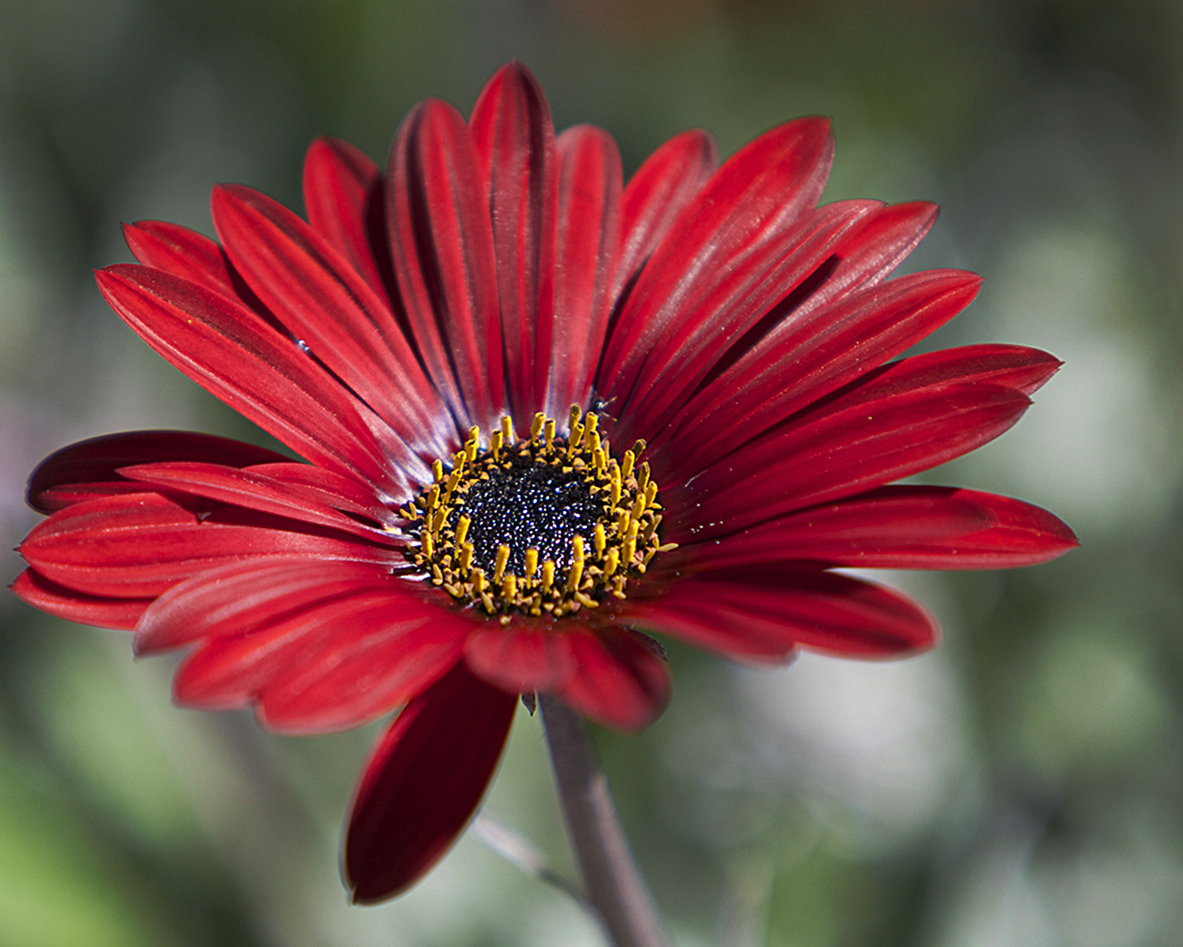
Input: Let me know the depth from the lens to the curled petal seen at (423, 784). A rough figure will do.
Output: 9 centimeters
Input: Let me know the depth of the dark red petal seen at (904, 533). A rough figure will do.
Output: 9 centimeters
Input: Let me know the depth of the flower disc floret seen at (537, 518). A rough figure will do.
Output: 12 centimeters
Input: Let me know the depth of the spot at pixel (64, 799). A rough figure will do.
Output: 16 centimeters
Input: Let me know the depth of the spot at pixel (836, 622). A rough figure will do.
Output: 9 centimeters
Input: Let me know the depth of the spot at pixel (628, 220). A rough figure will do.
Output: 12 centimeters
